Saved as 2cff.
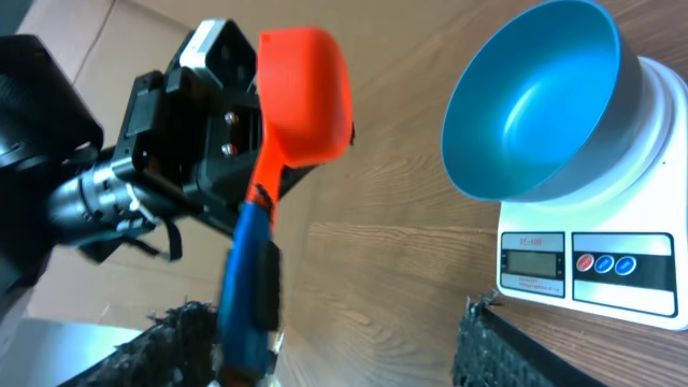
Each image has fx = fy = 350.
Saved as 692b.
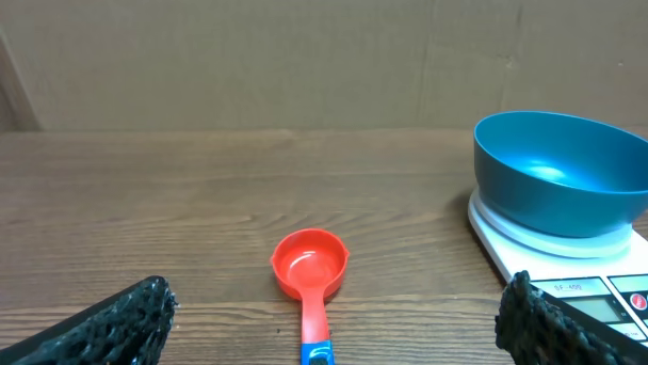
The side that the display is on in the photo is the right.
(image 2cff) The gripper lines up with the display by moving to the right.
